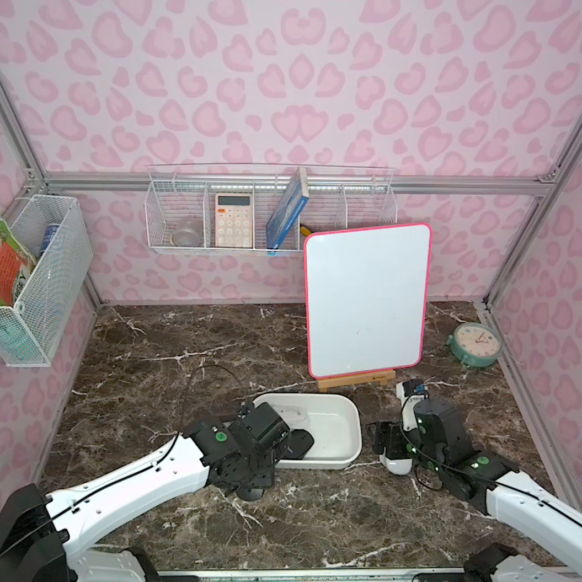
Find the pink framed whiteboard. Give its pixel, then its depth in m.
(367, 289), 0.906 m
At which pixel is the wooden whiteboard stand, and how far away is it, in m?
(372, 378), 0.998 m
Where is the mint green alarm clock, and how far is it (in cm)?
(473, 345), 109.0 cm
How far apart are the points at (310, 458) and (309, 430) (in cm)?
6.7
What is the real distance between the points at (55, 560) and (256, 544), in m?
0.50
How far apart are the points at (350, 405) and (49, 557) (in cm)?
66.9
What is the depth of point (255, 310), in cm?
121.7
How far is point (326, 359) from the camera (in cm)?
97.2
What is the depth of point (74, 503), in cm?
43.8
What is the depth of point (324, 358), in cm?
97.2
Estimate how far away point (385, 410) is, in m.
1.00
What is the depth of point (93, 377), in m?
1.07
